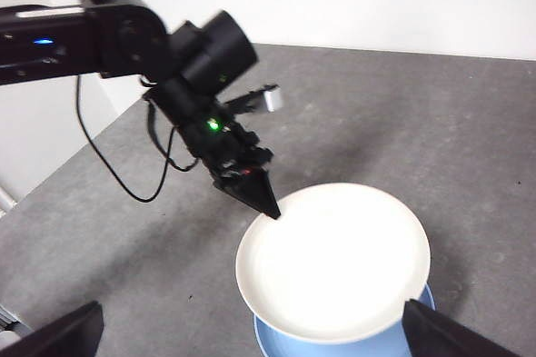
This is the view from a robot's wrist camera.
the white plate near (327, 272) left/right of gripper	right
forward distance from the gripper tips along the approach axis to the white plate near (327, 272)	28.9 centimeters
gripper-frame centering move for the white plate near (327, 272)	right: 8.1 centimeters and down: 14.9 centimeters
